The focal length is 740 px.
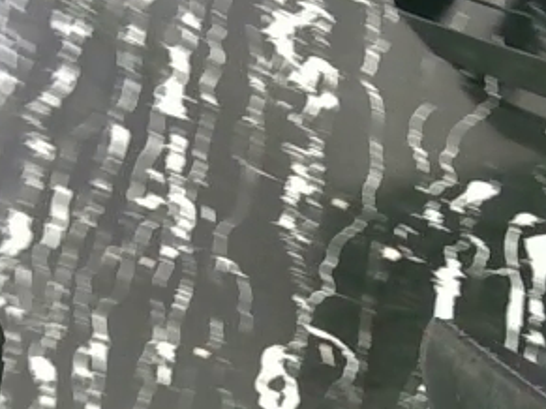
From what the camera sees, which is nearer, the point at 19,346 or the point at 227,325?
the point at 227,325

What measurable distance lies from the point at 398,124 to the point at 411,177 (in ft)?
0.119

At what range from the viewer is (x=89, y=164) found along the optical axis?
597mm

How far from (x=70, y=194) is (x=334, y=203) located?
0.259 m

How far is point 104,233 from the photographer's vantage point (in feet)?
1.815

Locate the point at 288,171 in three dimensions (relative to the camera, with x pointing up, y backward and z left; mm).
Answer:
(20, -467, -9)

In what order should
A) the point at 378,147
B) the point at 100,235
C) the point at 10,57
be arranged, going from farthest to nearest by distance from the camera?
the point at 10,57 → the point at 100,235 → the point at 378,147

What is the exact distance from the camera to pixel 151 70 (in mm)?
594

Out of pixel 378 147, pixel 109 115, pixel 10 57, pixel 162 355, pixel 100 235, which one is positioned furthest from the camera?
pixel 10 57

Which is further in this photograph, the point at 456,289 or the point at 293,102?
the point at 293,102

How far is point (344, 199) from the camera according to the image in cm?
43.4

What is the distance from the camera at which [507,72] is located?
35.2 centimetres

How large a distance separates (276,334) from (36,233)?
275 millimetres

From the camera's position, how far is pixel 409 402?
0.364 m

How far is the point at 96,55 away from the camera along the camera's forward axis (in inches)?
25.67

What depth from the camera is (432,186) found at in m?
0.402

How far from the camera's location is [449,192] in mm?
396

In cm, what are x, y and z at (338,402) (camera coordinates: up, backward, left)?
(-10.5, -38.6, -3.4)

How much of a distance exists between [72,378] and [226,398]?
0.477 ft

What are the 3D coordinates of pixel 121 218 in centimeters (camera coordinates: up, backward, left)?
(-1.1, -54.7, 11.4)

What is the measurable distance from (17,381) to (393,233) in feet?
1.060

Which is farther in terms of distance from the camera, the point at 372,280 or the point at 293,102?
the point at 293,102

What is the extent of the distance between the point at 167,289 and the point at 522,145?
0.241 m
